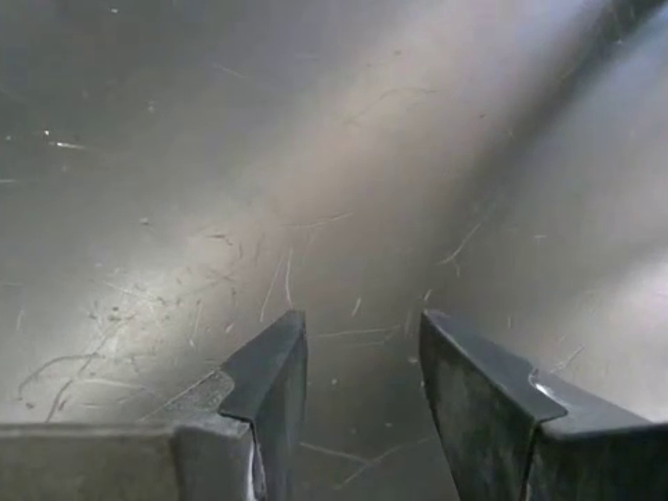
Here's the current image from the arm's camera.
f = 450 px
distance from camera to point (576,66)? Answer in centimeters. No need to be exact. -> I'd say 38 cm.
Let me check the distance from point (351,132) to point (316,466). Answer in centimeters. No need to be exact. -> 19 cm
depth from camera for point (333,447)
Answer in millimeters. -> 215 mm.
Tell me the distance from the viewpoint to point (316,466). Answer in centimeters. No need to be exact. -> 21 cm.
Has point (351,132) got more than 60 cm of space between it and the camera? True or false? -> False.
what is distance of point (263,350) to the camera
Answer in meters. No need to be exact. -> 0.08 m, roughly.
